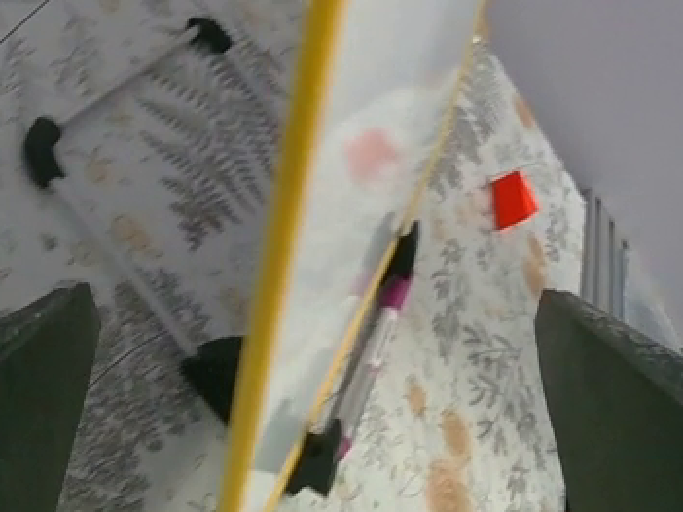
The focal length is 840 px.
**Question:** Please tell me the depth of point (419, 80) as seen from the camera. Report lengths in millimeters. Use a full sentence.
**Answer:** Along the camera's viewing axis, point (419, 80) is 282 millimeters out.

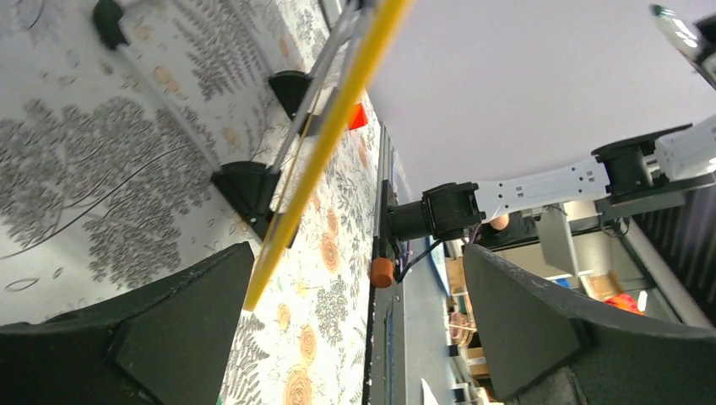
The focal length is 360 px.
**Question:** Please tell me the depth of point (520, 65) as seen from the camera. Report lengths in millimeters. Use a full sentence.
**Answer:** Along the camera's viewing axis, point (520, 65) is 755 millimeters out.

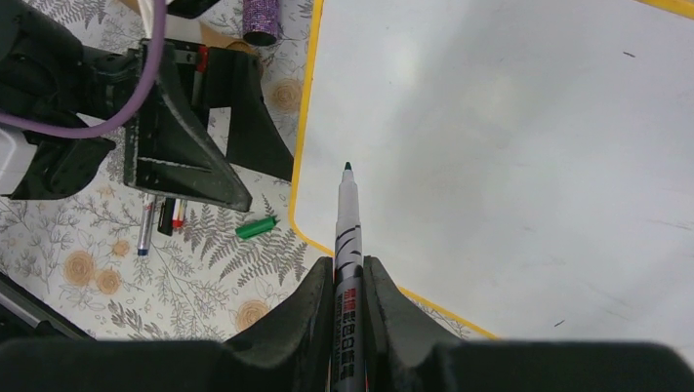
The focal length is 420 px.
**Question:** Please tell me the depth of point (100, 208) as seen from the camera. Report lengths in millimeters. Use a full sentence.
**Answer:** Along the camera's viewing axis, point (100, 208) is 477 millimeters out.

